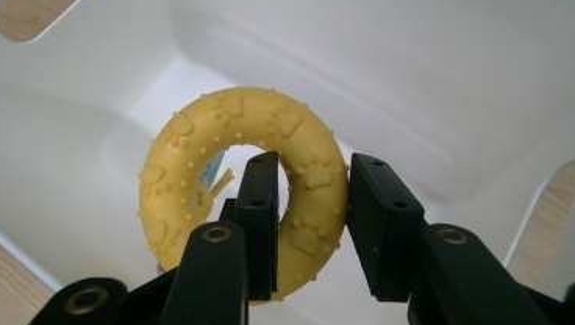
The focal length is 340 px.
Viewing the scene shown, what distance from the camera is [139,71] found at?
0.256 metres

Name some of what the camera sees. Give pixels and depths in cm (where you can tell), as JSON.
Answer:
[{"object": "white bin", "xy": [441, 69], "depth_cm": 19.5}, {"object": "yellow ring toy", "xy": [313, 196]}]

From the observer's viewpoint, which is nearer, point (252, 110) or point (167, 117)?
point (252, 110)

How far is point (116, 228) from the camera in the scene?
0.234 meters

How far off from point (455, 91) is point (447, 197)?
7.4cm

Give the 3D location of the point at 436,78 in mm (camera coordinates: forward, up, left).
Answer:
(202, 50, -89)

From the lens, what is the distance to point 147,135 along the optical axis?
25.8 cm

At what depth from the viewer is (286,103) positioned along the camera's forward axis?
10.7 cm

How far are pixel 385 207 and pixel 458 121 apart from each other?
169 mm

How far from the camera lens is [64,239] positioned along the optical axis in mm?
231

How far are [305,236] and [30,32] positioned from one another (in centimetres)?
32.9

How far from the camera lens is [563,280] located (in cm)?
21.6

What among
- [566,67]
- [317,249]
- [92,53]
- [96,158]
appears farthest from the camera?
[96,158]

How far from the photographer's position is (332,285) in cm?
21.9

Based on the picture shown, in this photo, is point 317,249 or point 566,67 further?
point 566,67

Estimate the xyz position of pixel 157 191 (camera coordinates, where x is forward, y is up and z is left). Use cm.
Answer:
(10.0, -0.9, 3.9)

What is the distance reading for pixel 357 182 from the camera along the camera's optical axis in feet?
0.313

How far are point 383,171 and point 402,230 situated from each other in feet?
0.072
